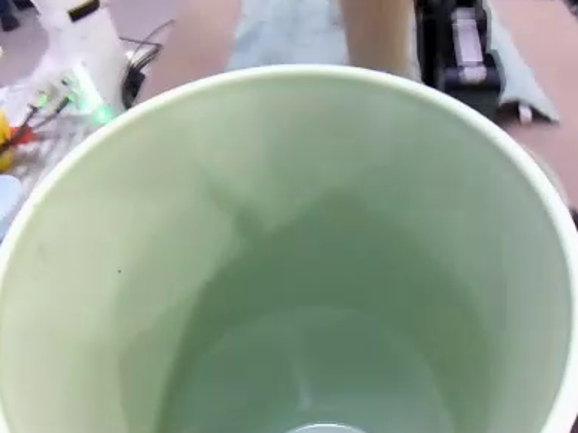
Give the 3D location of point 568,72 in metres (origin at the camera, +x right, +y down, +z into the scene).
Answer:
(0.324, -0.176, 0.565)

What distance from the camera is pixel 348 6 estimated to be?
513 millimetres

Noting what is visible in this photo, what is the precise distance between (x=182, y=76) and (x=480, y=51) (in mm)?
499

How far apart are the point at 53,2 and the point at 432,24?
0.722 metres

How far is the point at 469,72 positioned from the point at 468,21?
25mm

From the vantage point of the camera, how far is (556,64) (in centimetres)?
57.7

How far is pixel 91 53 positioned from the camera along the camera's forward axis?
0.836 meters

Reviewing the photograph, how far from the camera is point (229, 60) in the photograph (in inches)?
25.83

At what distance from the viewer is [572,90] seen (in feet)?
1.777

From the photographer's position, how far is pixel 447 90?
22.5cm

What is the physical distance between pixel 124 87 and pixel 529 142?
0.661 meters

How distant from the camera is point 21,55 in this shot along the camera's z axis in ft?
9.665

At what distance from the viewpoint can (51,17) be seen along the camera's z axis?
30.57 inches

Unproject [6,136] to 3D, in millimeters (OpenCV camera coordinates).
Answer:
(-475, -143, 827)

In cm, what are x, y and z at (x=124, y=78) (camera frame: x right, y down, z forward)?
(-28.2, -24.2, 89.1)

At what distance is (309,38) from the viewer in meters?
0.652
